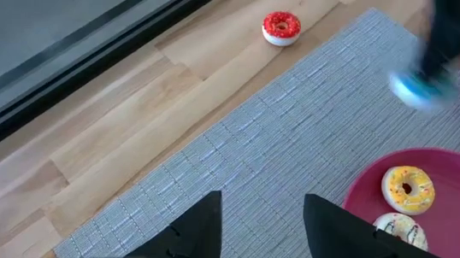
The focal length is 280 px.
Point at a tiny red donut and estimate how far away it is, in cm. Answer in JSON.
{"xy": [282, 22], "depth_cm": 35.4}
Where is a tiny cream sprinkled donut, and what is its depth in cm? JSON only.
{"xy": [396, 223], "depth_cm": 25.3}
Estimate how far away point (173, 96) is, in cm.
32.8
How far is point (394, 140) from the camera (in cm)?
30.8
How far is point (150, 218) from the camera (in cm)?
27.4
